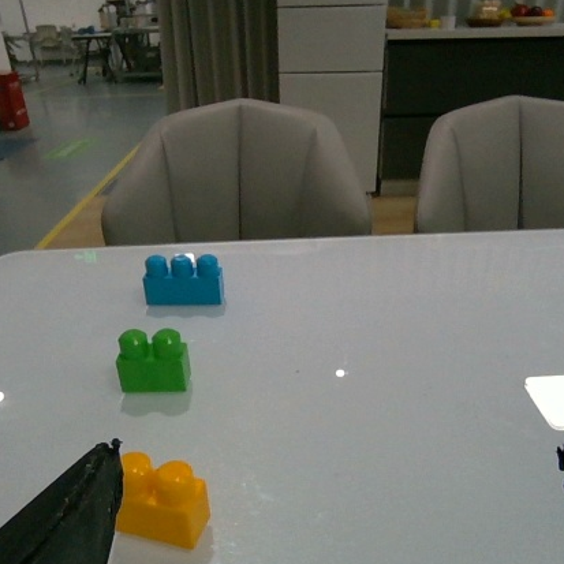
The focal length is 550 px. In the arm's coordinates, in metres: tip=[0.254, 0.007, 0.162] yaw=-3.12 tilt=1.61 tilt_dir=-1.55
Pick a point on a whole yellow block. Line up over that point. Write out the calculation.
Whole yellow block: pixel (163, 500)
Going straight down, the gripper lands: below the image
Offset right in the image ~ -0.079 m
Offset up in the image ~ 0.188 m
Image right, in the arm's axes = (cos(yaw), sin(yaw)) = (cos(-3.12), sin(-3.12)) = (-1.000, -0.022)
Image up, in the arm's axes = (-sin(yaw), cos(yaw)) = (0.022, -1.000)
Move = offset right * image right + offset up * image up = -0.079 * (-1.000, -0.022) + 0.188 * (0.022, -1.000) = (0.083, -0.186) m
Target = tip + move = (0.254, 0.007) + (0.083, -0.186) = (0.337, -0.179) m
Distance to move = sqrt(0.083**2 + (-0.186)**2) = 0.204 m
Lined up to begin with (within 0.02 m)? 0.204 >= 0.02, so no
